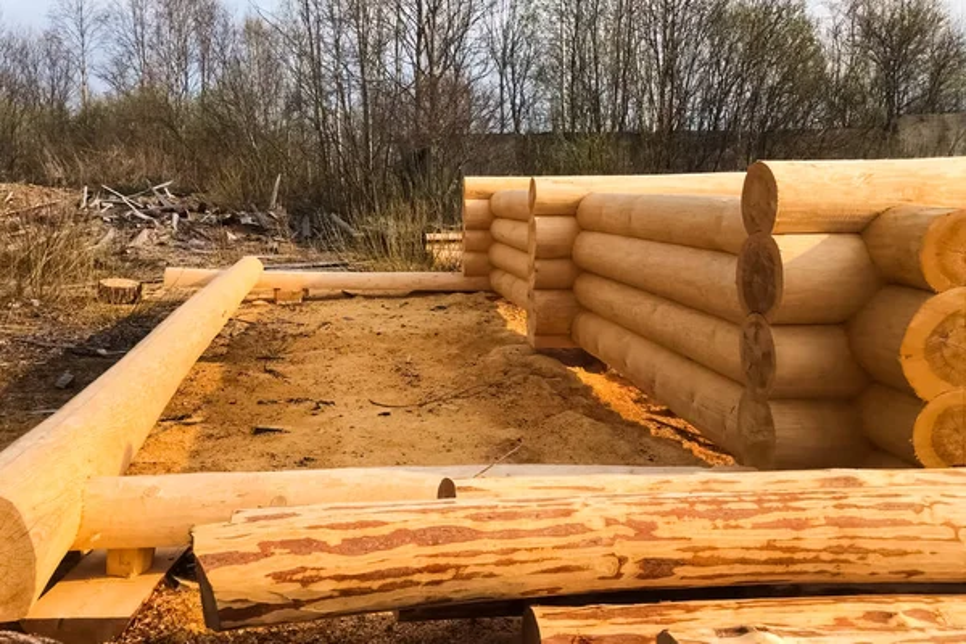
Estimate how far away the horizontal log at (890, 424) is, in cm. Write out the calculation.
Edge pixels: (891, 388), (891, 455)
Real size ≈ 27.6 cm
Apparent size = 455 - 388 = 67 px
Focal length ≈ 780 px
Distance = focal length × real size / apparent size = 780 × 27.6 / 67 = 321.3 cm
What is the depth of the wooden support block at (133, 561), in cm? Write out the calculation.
Edge pixels: (105, 564), (152, 562)
Real size ≈ 17.4 cm
Apparent size = √((152 - 105)² + (564 - 562)²) = 47 px
Distance = focal length × real size / apparent size = 780 × 17.4 / 47 = 288.8 cm
